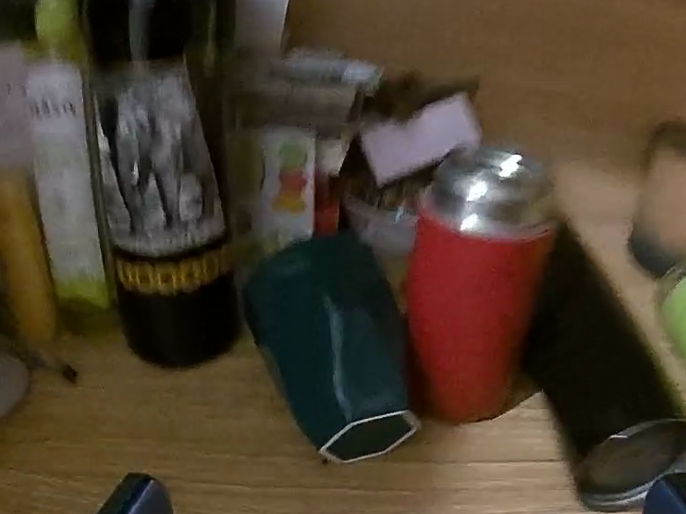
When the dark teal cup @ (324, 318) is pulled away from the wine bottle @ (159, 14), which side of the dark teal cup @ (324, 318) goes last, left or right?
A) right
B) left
B
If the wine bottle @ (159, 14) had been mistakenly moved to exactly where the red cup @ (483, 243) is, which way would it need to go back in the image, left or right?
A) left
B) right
A
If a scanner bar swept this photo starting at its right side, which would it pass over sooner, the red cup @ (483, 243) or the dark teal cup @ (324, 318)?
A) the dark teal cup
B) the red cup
B
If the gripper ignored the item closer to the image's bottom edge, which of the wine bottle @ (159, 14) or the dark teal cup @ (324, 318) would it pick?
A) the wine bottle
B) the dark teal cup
A
